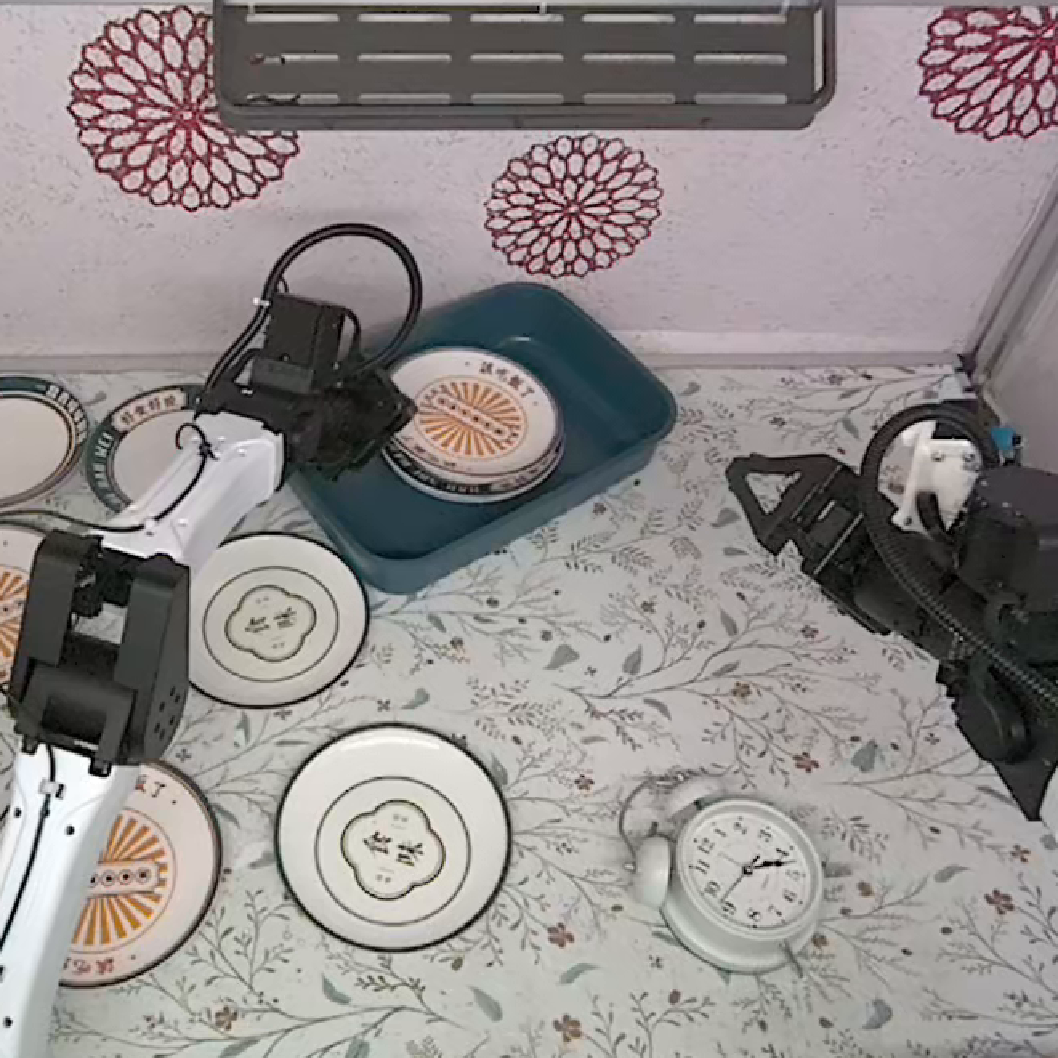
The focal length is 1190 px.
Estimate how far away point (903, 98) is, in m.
1.063
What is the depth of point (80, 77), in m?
1.039
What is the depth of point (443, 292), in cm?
125.9
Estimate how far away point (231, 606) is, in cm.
105.1
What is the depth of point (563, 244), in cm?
119.9
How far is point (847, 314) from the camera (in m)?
1.265
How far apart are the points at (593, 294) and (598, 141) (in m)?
0.183
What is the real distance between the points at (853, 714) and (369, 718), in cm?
40.0
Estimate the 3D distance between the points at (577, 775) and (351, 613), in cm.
23.5
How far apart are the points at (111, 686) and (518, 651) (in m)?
0.428
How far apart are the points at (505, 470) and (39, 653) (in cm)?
52.3
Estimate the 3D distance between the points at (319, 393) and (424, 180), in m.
0.283
